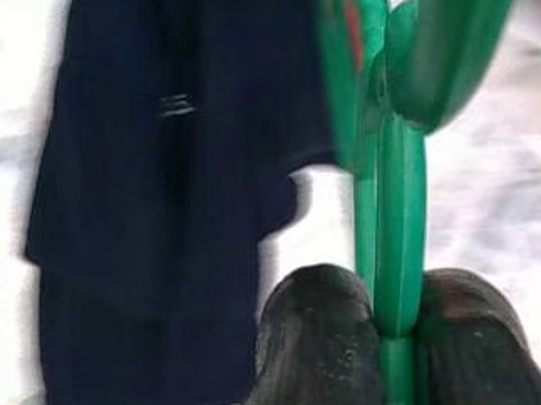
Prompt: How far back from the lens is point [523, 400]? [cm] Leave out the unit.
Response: 6.0

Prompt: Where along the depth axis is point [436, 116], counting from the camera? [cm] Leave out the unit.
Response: 6.3

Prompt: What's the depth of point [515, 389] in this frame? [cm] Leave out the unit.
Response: 6.2

